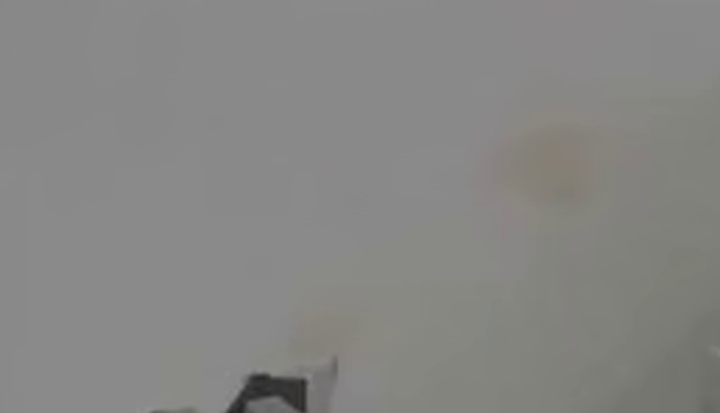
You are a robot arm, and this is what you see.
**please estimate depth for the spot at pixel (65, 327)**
72.3 cm

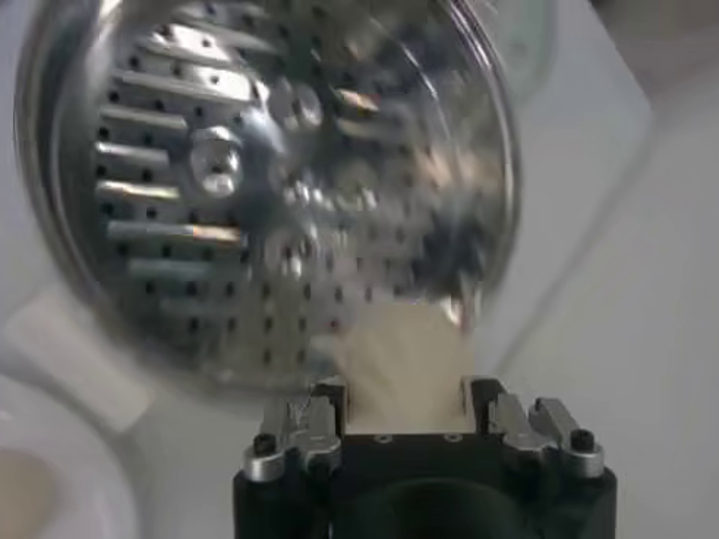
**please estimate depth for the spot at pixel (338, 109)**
35.9 cm

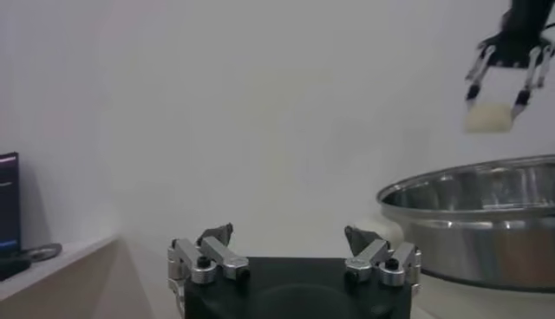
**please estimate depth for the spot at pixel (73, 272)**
77.6 cm

